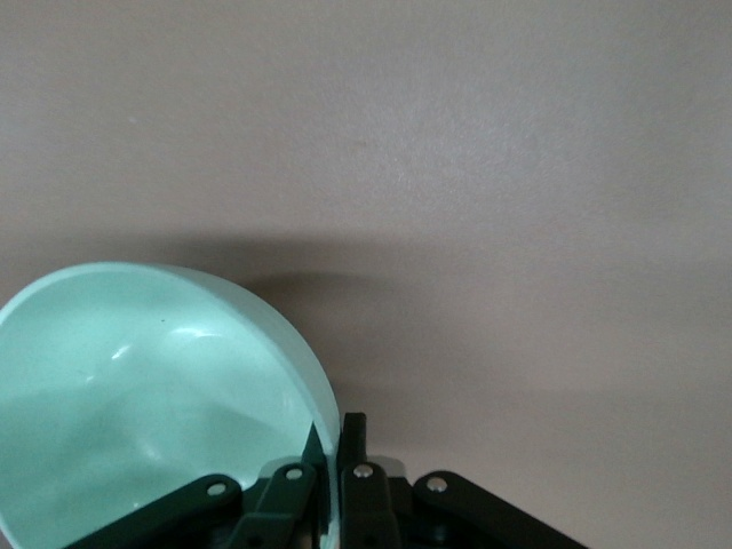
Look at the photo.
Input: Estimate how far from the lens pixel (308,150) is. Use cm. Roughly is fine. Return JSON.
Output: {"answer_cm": 19}
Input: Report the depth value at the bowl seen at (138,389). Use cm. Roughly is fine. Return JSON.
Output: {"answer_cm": 18}
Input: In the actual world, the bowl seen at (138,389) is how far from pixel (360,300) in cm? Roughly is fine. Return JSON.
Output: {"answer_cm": 10}
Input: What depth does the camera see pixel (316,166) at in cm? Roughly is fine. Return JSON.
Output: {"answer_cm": 19}
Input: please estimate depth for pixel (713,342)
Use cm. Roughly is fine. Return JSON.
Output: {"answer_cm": 21}
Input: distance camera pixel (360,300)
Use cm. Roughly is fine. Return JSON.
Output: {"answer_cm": 20}
